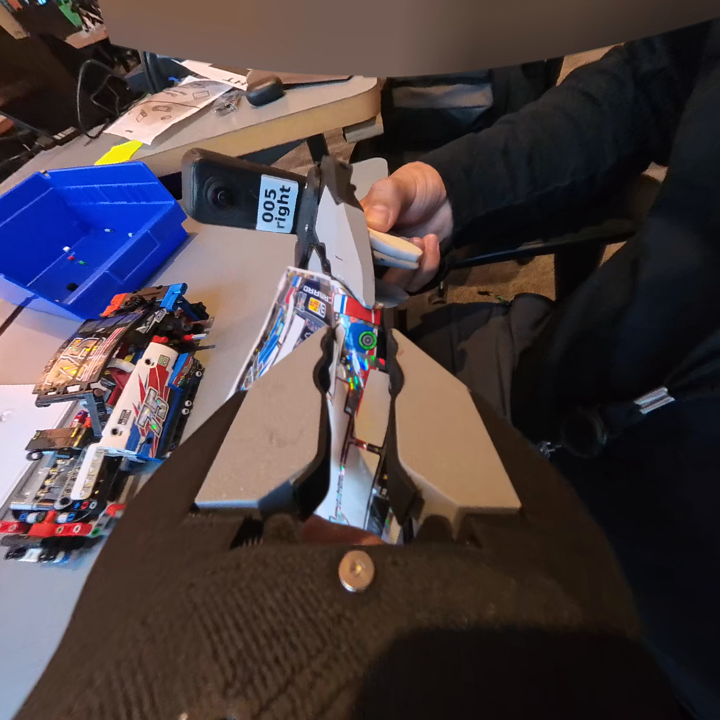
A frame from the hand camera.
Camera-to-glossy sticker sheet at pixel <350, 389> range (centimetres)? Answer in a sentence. The depth is 13.1 cm.
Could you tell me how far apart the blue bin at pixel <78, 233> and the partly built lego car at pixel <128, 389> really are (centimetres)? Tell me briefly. Somewhere around 51.3 cm.
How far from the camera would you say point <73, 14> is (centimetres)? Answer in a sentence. I'd estimate 244.4 cm.
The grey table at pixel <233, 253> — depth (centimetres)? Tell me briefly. Around 41.5 cm.
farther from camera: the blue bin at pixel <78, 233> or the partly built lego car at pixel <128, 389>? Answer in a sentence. I'd go with the blue bin.
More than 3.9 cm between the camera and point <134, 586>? yep
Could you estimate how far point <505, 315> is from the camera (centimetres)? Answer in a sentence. I'd say 34.7 cm.
